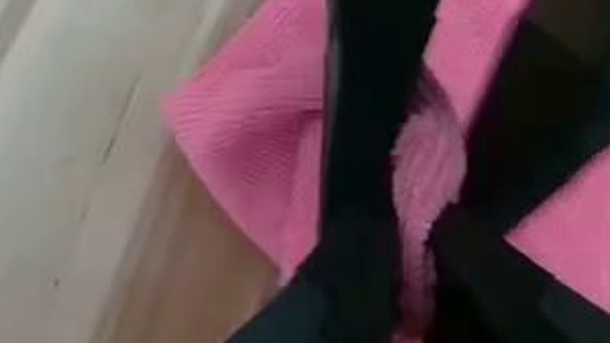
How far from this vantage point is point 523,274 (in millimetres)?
74

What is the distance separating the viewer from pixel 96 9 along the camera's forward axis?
7.42 inches

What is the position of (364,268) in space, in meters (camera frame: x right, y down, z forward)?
(0.007, 0.011, 0.076)

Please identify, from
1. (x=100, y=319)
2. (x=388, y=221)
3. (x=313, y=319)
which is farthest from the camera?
(x=100, y=319)

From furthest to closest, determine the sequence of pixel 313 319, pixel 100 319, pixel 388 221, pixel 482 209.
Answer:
pixel 100 319 → pixel 482 209 → pixel 388 221 → pixel 313 319

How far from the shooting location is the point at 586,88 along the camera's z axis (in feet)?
0.34

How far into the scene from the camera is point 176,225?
0.598 feet

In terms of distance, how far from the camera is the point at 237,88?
173 mm

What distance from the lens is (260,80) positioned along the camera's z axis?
172 mm

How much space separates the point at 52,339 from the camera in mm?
170

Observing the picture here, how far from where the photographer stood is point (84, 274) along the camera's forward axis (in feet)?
0.57

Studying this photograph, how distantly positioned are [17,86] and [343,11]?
121mm

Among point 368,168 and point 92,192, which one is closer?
point 368,168

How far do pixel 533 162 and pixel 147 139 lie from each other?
0.11m

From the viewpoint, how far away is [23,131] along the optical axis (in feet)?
0.58

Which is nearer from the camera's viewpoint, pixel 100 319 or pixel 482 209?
pixel 482 209

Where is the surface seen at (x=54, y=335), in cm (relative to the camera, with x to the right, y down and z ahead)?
(-6.1, 4.0, 17.0)

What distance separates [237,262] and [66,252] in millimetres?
44

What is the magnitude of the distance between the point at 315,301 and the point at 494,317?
0.059 ft

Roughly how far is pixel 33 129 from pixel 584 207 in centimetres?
16.4

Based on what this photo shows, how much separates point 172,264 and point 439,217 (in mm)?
104

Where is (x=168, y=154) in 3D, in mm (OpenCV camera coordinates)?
(-38, -5, 185)

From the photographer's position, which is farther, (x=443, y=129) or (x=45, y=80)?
(x=45, y=80)
